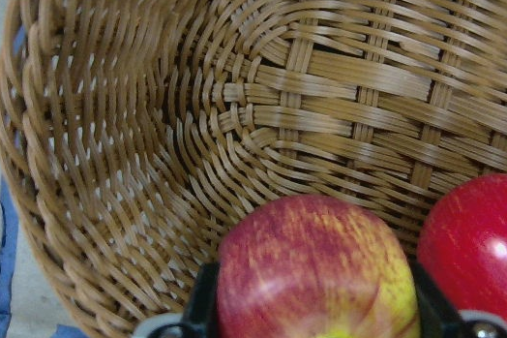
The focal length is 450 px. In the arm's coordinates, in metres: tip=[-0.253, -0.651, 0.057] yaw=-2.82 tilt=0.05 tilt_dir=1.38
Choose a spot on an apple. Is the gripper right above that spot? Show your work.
Apple: at (315, 282)
Going straight down, the gripper lands at: (311, 288)
Offset right in the image: about 0.000 m
Offset up in the image: about 0.018 m
Image right, in the arm's axes = (cos(yaw), sin(yaw)) = (cos(-2.82), sin(-2.82)) = (-0.949, -0.316)
Image up, in the arm's axes = (-sin(yaw), cos(yaw)) = (0.316, -0.949)
Move = offset right * image right + offset up * image up = 0.000 * (-0.949, -0.316) + 0.018 * (0.316, -0.949) = (0.006, -0.017) m
Goal = tip + move = (-0.253, -0.651) + (0.006, -0.017) = (-0.247, -0.668) m
Length of the move = sqrt(0.006^2 + (-0.017)^2) = 0.018 m
Lined up (within 0.02 m)? 0.018 < 0.02, so yes
